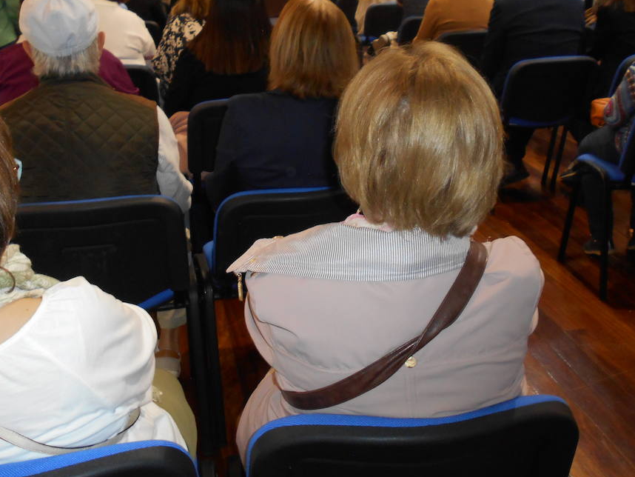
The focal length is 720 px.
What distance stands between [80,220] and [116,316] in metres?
0.74

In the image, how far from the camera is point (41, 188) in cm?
191

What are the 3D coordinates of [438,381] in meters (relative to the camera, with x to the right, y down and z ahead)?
(0.18, 0.22, 1.10)

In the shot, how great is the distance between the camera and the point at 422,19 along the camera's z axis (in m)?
4.82

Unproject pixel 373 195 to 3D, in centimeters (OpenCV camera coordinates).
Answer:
(9, -7, 113)

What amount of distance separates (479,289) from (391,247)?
0.15 meters

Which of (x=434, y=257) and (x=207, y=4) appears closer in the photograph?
(x=434, y=257)

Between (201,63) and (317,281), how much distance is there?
1977mm

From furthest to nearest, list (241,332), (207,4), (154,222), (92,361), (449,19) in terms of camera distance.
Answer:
1. (449,19)
2. (207,4)
3. (241,332)
4. (154,222)
5. (92,361)

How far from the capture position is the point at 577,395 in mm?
2345

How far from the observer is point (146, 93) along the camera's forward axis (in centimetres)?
338

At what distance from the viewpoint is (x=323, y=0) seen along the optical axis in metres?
2.18

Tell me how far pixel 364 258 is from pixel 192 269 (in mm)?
1144

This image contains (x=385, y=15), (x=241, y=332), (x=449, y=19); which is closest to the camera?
(x=241, y=332)

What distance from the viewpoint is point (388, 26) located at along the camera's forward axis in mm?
6232

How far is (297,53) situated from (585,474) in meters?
1.45

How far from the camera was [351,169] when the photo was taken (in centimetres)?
118

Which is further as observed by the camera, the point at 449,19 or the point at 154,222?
the point at 449,19

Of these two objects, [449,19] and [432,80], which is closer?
[432,80]

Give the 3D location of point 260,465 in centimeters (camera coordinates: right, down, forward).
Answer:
(-8, 32, 101)

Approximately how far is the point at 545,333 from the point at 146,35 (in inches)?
99.9

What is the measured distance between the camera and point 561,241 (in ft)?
10.8

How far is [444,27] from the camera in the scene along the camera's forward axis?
14.9 feet
